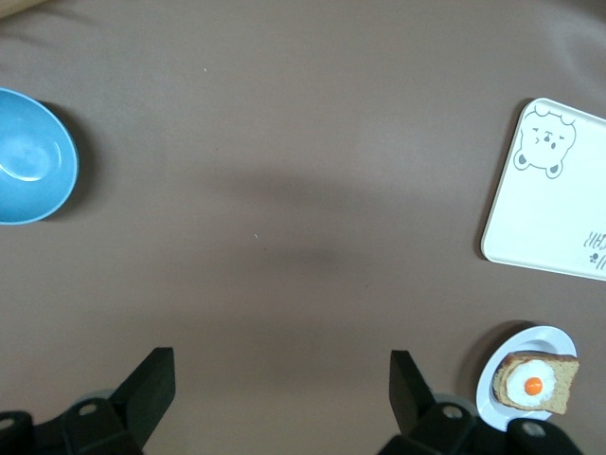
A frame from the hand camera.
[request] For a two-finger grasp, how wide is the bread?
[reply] ~150 millimetres.
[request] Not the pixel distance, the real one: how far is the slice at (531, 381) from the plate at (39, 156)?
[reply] ~825 millimetres.
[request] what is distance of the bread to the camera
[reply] ~660 millimetres.
